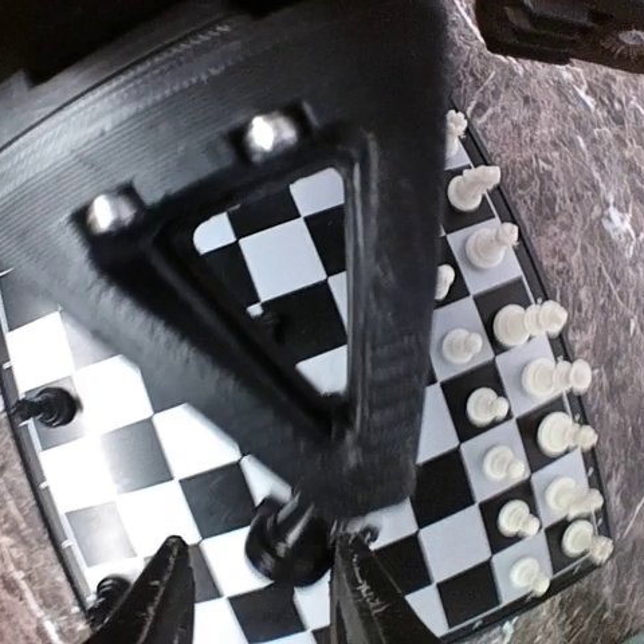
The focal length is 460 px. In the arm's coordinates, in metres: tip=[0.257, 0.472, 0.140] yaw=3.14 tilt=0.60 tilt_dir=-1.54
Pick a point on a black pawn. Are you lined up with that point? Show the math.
Black pawn: pixel (52, 405)
Spot straight below the gripper: (270, 468)
Offset right in the image ~ -0.100 m
Offset up in the image ~ 0.030 m
Image right, in the arm's axes = (cos(yaw), sin(yaw)) = (cos(3.14), sin(3.14)) = (-1.000, 0.002)
Image up, in the arm's axes = (-sin(yaw), cos(yaw)) = (-0.002, -1.000)
Move = offset right * image right + offset up * image up = -0.100 * (-1.000, 0.002) + 0.030 * (-0.002, -1.000) = (0.100, -0.030) m
New position = tip + move = (0.257, 0.472) + (0.100, -0.030) = (0.357, 0.442) m
Distance to move = sqrt(0.100**2 + (-0.030)**2) = 0.104 m
Lined up (within 0.02 m)? 0.104 >= 0.02, so no
